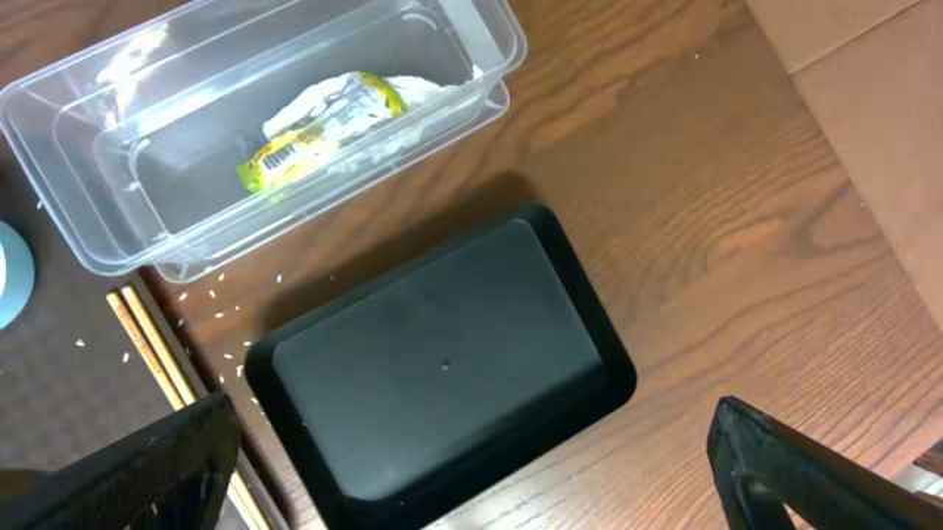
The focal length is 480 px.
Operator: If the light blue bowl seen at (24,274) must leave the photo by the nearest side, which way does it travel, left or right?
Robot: Left.
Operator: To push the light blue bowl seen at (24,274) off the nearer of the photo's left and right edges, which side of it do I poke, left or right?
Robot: Right.
